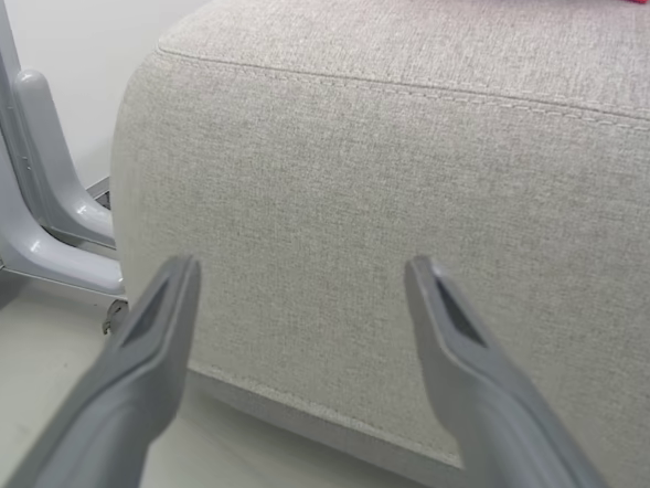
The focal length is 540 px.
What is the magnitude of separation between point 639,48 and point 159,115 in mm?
249

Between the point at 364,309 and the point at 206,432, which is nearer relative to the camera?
the point at 364,309

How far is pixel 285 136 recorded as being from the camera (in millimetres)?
273

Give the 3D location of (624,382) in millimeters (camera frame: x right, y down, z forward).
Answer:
(138, 64, 249)

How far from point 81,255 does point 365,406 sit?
382 millimetres

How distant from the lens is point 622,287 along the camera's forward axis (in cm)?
23.1

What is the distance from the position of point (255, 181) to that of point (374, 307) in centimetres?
9.2

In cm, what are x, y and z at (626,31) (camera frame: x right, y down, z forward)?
(14.3, -10.1, 25.2)

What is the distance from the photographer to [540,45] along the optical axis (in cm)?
25.0

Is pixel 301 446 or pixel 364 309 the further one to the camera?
pixel 301 446

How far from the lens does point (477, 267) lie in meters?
0.25

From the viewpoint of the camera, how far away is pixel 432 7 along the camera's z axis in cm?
28.7

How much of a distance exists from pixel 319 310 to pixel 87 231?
0.41 m

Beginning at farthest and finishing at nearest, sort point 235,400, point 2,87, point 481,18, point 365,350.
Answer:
point 2,87
point 235,400
point 365,350
point 481,18

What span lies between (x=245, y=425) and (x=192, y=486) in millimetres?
69

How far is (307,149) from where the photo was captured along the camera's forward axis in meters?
0.27

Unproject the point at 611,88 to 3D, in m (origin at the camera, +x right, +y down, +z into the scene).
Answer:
(0.124, -0.067, 0.230)

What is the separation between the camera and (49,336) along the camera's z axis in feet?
1.86

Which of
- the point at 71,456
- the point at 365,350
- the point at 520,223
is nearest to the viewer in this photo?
the point at 71,456

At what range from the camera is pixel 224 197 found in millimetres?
297

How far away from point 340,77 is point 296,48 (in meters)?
0.04

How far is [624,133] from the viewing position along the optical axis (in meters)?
0.22
